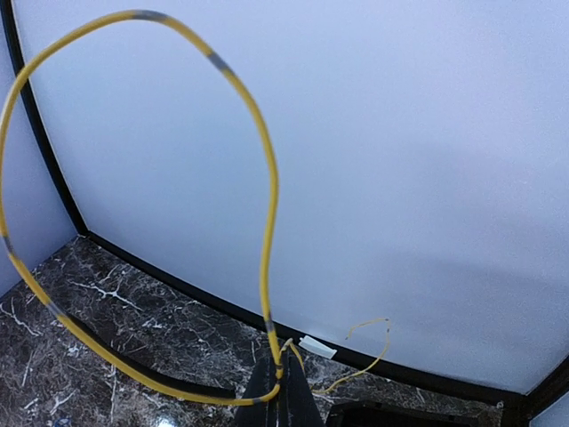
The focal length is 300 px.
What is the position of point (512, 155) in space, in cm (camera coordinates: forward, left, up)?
(19.8, -19.7, 4.9)

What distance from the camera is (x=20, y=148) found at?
0.64 m

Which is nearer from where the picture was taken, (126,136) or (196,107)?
(196,107)

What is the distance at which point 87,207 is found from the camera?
0.76 m

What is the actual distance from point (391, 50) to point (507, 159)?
0.13 meters

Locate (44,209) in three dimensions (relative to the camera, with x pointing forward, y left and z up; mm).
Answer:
(747, 707, 14)

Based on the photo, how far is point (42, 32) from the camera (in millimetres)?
447

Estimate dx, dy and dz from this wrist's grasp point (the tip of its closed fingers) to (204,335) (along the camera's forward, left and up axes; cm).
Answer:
(39.4, 12.5, -15.7)

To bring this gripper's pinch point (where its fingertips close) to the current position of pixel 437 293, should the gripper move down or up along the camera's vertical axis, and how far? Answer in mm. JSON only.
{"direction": "down", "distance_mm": 39}

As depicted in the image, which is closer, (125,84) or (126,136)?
(125,84)

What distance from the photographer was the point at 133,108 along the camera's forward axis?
0.42 metres

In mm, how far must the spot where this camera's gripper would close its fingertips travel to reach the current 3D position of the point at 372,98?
228

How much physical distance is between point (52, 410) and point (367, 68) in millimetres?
666

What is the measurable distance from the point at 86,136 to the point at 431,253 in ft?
2.15

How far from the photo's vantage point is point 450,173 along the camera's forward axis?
0.24 m

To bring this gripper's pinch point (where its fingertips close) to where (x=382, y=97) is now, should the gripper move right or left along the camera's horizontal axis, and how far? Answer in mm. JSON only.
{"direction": "right", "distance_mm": 91}

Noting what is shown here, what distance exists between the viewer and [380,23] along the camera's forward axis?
0.663 ft

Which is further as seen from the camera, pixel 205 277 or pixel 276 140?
pixel 205 277

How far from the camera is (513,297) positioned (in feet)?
0.84

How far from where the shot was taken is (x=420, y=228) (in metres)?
0.28

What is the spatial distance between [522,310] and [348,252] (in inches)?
8.93

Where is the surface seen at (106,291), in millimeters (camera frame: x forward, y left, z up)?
(599, 383, -173)

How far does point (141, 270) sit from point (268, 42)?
57.2 centimetres

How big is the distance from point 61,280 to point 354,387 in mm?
718

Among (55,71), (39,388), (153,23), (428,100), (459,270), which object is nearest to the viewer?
(428,100)

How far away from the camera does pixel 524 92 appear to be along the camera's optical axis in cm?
16.7

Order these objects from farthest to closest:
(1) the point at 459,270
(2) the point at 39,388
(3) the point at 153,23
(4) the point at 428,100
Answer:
(2) the point at 39,388
(3) the point at 153,23
(1) the point at 459,270
(4) the point at 428,100
